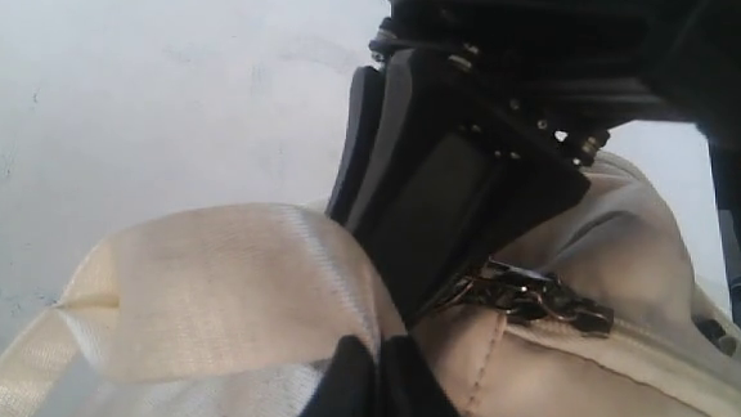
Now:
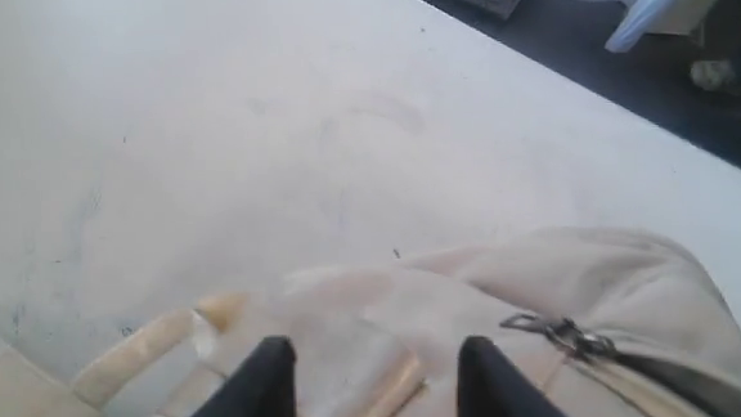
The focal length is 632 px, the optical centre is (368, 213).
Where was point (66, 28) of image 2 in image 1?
out of view
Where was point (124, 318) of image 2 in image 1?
[50, 290]
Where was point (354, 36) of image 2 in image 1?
out of view
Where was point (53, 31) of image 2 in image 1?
out of view
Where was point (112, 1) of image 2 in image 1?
out of view
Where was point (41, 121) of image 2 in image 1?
out of view
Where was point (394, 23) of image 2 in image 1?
out of view
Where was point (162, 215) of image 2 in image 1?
[84, 179]
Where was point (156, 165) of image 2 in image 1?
[72, 126]
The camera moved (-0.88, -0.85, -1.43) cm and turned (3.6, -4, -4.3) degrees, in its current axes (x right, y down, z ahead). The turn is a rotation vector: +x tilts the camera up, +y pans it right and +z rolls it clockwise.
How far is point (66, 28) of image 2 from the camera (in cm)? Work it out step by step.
In image 1: out of view, so can't triangulate
Depth: about 43.9 cm
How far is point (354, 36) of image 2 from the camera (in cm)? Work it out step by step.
In image 1: out of view, so can't triangulate
Depth: about 53.0 cm
